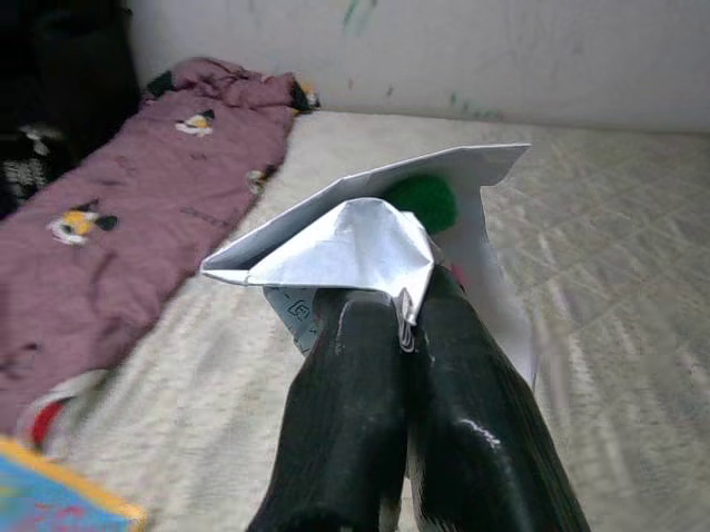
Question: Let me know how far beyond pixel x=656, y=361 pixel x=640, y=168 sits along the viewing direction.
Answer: 47.2 cm

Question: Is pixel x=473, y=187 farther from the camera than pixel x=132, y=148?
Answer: No

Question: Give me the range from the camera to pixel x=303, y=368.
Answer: 6.6 cm

